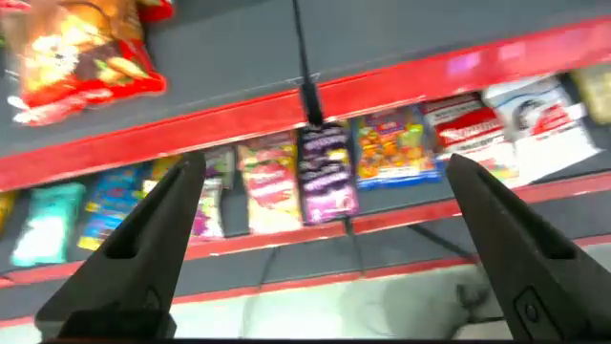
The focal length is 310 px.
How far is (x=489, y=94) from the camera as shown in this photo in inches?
25.21

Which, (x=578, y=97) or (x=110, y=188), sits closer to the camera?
(x=578, y=97)

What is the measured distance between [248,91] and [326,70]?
7.7 centimetres

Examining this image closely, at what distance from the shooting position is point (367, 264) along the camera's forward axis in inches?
38.95

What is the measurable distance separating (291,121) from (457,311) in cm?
94.1

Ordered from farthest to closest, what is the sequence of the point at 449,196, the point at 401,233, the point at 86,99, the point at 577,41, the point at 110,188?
the point at 401,233
the point at 110,188
the point at 449,196
the point at 86,99
the point at 577,41

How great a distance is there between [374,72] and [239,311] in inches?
39.74

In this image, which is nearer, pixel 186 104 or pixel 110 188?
pixel 186 104

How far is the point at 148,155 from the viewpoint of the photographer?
0.343 m

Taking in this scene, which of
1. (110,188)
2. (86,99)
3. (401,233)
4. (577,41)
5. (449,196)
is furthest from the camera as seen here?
(401,233)

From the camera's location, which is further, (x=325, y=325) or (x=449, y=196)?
(x=325, y=325)

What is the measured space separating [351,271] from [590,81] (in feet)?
2.469

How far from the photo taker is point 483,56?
27.2 cm

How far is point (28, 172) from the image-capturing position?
0.360 meters

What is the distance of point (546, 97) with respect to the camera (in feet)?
2.030

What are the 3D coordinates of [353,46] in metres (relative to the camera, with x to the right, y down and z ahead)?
(0.047, -0.126, 0.298)

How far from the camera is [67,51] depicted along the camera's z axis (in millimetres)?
317

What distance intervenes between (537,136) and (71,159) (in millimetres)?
764

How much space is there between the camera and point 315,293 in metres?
1.057

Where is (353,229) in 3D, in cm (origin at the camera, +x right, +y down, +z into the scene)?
(10.3, 10.9, 66.2)

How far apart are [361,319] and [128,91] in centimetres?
94.5

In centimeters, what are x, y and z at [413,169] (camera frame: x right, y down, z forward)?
(22.0, -1.8, 63.0)

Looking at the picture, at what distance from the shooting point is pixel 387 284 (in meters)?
1.027
